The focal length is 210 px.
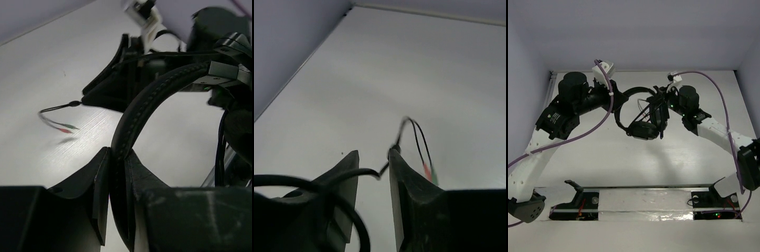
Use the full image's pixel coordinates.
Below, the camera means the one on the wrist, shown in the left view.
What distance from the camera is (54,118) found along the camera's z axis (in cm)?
54.9

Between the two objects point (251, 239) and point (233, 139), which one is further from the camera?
point (233, 139)

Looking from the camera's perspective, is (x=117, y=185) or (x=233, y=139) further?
(x=233, y=139)

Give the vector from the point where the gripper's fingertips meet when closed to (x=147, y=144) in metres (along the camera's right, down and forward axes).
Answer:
(0.067, 0.035, 0.434)

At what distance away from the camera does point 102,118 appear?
584 mm

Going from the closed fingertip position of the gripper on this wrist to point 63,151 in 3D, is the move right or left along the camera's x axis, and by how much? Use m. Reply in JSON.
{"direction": "left", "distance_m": 0.153}

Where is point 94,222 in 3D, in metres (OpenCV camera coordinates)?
(-0.011, 0.034, 0.072)

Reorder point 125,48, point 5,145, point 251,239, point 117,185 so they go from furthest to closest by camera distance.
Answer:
point 5,145 → point 125,48 → point 117,185 → point 251,239

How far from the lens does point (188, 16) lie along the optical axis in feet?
2.41

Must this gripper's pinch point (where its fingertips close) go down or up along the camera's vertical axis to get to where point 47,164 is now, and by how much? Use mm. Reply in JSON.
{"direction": "down", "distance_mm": 76}

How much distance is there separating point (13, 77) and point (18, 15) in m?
0.19

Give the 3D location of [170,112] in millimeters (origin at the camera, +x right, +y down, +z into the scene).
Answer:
(141, -42, 648)

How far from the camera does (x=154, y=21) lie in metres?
0.26

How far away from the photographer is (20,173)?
475mm

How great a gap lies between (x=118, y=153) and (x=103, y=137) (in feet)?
1.46

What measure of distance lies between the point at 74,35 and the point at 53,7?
109 mm

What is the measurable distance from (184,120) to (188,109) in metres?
0.05

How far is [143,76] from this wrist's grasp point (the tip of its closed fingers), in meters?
0.15

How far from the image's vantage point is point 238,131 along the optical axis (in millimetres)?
160

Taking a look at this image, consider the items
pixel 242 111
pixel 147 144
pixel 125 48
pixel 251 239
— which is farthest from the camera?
pixel 147 144

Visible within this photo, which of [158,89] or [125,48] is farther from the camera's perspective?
[125,48]

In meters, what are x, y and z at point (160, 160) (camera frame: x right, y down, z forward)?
(0.097, 0.098, 0.573)

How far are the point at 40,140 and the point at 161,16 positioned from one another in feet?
2.13

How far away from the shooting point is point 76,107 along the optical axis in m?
0.58

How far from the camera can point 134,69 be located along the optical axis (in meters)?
0.27

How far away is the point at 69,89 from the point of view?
59.6 cm
